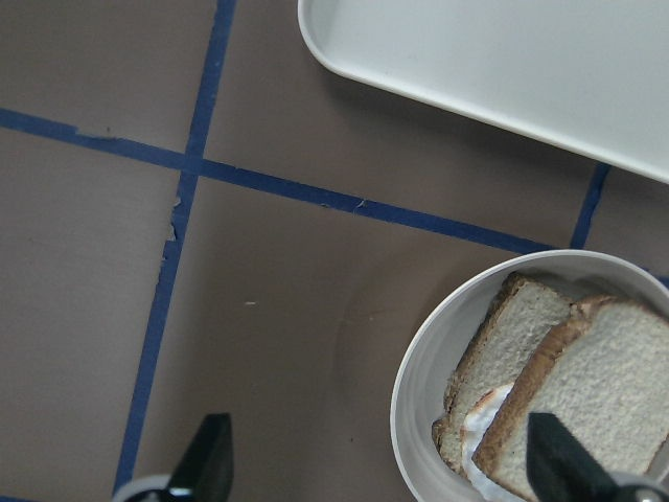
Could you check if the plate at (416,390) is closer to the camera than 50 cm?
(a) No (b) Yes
(b) Yes
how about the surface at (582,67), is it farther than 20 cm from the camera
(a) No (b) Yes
(b) Yes
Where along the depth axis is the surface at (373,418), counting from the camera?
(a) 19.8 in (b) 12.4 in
(b) 12.4 in
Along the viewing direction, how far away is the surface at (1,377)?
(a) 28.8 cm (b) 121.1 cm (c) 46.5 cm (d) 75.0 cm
(a) 28.8 cm
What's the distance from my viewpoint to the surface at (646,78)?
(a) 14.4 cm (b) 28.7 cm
(b) 28.7 cm
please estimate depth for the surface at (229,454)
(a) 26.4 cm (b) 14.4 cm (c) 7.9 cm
(b) 14.4 cm
